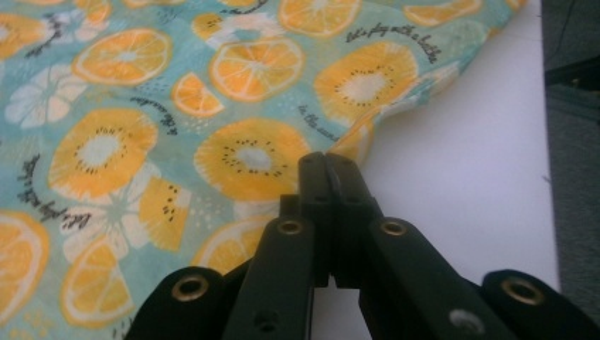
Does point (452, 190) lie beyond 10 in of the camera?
No

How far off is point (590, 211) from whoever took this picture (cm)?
~80.8 cm

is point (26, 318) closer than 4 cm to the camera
No

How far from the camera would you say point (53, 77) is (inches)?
~5.9 in

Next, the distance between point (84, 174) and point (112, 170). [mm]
~10 mm

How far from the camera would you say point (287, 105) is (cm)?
~13.2 cm

